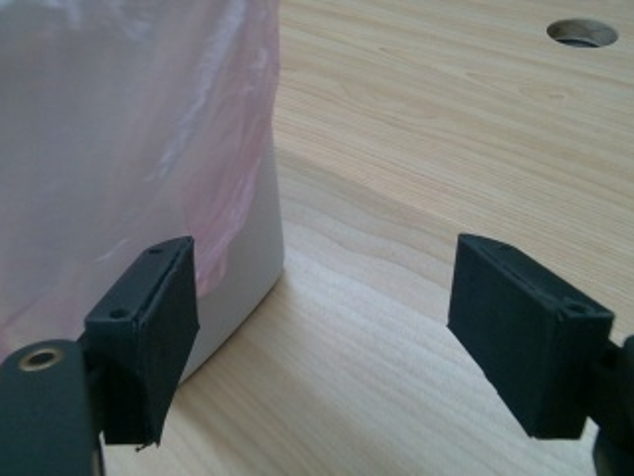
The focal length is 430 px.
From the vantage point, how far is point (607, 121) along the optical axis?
28.3cm

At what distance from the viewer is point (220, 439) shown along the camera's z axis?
16.8cm

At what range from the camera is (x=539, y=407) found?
0.075m

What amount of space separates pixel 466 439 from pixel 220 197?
128 millimetres

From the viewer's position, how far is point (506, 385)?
83mm

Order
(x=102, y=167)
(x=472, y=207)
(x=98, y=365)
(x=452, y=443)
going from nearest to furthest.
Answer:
(x=98, y=365) → (x=102, y=167) → (x=452, y=443) → (x=472, y=207)

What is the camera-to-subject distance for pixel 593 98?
0.300 m

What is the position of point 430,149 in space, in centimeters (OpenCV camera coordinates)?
(7.1, -5.5, 27.4)

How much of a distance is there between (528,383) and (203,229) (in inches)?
3.85

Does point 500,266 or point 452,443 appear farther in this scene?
point 452,443

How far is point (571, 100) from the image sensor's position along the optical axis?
11.78 inches

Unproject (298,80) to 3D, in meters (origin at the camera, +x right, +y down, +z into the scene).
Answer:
(-0.015, -0.123, 0.335)

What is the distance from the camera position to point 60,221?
0.349 feet

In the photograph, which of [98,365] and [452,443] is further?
[452,443]

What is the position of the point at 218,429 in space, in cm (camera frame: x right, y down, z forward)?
(-4.0, 7.7, 17.1)

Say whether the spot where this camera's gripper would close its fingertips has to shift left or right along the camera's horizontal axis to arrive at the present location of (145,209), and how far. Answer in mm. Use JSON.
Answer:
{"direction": "left", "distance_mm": 46}

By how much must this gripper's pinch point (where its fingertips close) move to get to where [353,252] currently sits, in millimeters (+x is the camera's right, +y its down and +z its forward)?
(17, 1, 112)

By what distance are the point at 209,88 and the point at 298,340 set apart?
0.118 meters

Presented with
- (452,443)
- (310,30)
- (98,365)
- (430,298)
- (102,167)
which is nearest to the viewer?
(98,365)

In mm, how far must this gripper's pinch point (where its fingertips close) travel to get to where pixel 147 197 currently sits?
53

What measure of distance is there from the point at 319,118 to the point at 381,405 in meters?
0.199

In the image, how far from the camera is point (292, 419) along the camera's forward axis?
0.173 m

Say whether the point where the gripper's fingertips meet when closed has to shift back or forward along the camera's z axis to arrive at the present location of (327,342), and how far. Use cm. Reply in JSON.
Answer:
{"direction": "forward", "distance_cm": 8.1}

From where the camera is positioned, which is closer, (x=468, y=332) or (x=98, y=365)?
(x=98, y=365)

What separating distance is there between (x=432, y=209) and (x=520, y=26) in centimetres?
23.1

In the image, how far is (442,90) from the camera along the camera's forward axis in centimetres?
31.6

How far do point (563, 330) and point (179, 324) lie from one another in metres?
0.068
